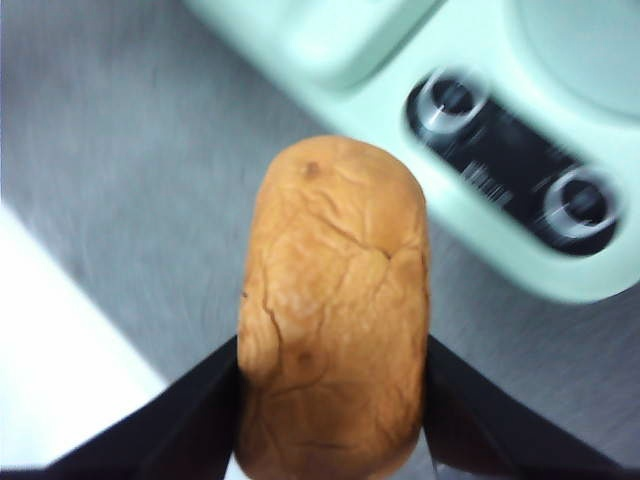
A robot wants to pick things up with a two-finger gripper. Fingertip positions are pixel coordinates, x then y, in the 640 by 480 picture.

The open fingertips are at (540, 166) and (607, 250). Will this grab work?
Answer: Yes

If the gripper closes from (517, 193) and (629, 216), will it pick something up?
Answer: Yes

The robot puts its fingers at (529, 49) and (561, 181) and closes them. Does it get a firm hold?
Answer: No

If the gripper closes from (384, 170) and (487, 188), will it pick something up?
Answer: No

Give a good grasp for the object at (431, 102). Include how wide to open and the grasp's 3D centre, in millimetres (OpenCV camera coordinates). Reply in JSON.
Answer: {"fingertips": [[398, 107], [500, 122]], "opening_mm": 58, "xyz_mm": [69, -71, 259]}

